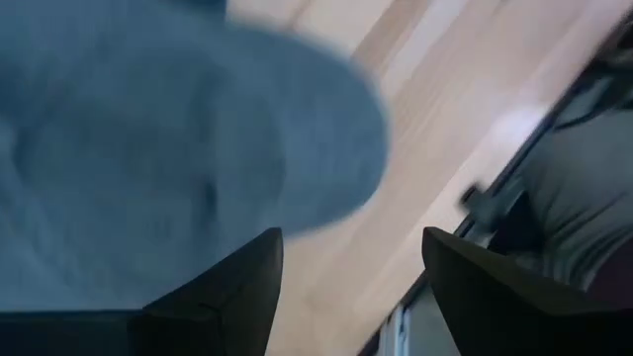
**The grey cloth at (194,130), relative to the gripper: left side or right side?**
left

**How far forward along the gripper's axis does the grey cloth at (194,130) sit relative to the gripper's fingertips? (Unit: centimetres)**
10.2

